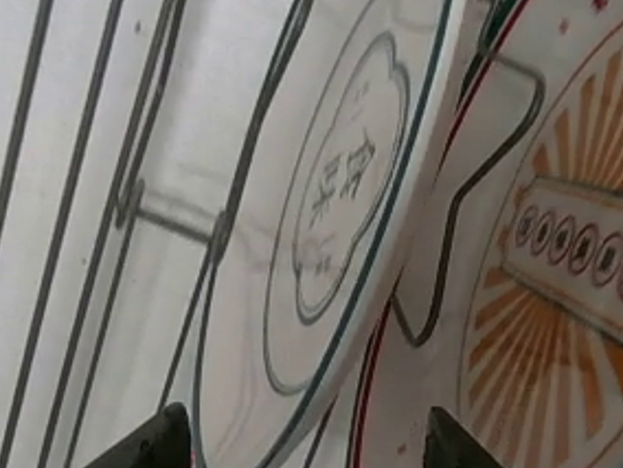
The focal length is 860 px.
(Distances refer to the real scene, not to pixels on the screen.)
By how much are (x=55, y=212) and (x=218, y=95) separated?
82 mm

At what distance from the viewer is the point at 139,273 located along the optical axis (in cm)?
34.7

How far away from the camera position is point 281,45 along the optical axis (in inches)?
12.46

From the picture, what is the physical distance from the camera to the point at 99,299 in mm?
353

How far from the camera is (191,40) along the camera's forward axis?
1.064 ft

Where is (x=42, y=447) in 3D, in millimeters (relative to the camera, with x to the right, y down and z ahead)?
(-119, 94, 374)

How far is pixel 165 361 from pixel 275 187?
0.09m

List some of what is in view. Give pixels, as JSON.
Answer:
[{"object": "orange sunburst", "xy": [617, 229]}]

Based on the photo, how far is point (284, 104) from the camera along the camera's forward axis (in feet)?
1.06

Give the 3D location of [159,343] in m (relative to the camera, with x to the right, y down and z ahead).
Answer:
(-0.062, 0.045, 0.352)

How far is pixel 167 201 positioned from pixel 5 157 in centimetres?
6.8

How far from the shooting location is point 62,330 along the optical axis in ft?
1.18

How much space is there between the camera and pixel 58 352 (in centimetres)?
36.2

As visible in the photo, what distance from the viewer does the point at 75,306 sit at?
355 millimetres

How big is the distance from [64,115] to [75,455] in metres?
0.15
